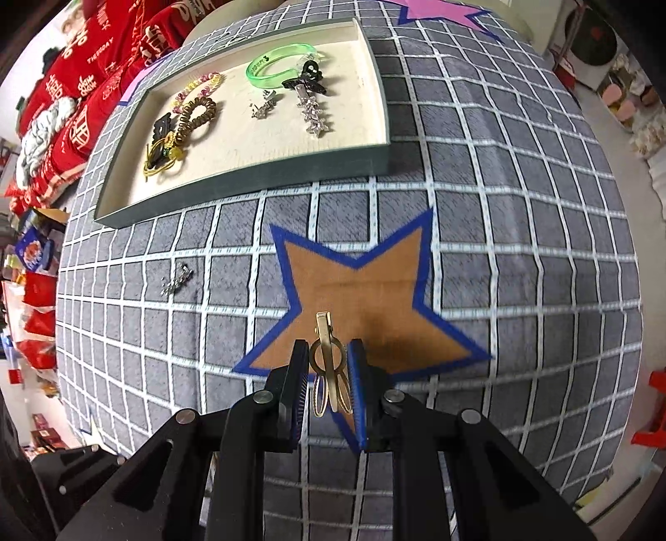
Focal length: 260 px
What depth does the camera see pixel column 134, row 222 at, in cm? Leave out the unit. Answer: 20.7
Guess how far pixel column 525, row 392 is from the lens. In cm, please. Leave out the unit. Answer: 12.2
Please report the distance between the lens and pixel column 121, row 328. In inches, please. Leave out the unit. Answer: 7.6
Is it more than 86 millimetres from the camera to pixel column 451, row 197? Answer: Yes
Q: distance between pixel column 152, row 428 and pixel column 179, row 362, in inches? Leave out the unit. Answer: 3.4
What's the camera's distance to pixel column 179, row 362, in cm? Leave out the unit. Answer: 17.3
